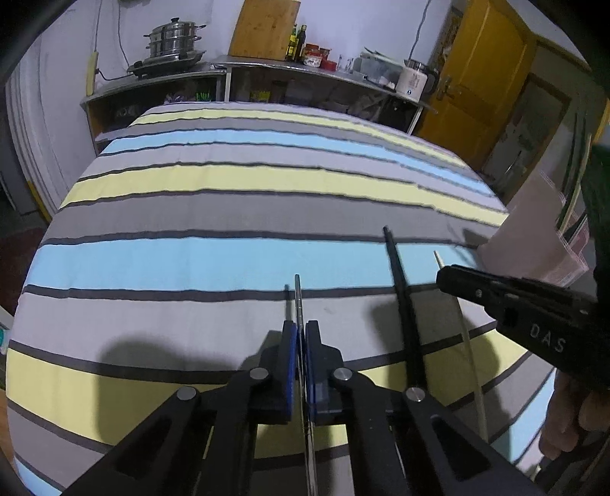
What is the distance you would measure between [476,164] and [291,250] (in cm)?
216.2

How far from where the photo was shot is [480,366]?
0.145 metres

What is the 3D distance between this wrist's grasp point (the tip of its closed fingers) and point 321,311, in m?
0.025

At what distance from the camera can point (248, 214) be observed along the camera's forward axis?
187 mm

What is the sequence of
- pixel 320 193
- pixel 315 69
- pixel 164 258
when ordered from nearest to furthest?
1. pixel 164 258
2. pixel 320 193
3. pixel 315 69

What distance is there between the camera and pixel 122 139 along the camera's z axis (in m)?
0.232

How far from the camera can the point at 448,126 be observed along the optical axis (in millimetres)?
1133

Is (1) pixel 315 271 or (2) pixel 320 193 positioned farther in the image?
(2) pixel 320 193

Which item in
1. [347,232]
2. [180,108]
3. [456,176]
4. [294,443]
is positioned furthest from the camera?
[456,176]

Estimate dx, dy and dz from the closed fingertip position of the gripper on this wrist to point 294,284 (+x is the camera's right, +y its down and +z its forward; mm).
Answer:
(-5, -22, 28)

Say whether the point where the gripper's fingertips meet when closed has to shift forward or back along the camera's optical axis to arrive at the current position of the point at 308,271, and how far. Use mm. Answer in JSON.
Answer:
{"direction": "forward", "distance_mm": 37}

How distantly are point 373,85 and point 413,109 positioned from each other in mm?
337

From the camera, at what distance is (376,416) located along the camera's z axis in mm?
56

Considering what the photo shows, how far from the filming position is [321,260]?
6.89 inches

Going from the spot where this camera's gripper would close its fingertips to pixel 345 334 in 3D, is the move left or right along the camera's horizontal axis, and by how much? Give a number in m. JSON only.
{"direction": "right", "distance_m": 0.028}

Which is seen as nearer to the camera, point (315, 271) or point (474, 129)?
point (315, 271)

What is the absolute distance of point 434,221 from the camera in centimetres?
24.2

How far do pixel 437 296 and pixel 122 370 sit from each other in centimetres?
24.2

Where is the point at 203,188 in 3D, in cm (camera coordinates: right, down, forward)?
(-9.1, -7.3, 19.6)

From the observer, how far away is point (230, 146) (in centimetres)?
24.9

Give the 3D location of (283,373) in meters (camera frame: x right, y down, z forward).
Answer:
(-0.007, 0.039, 0.079)

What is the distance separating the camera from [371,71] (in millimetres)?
983

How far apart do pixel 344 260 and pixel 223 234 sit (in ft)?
0.313

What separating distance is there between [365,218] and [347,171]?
8.3 cm

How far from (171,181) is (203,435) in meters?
0.217

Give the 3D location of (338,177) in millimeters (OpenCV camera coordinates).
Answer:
(41, -100, 248)

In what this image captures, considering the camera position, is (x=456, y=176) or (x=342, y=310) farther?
(x=456, y=176)
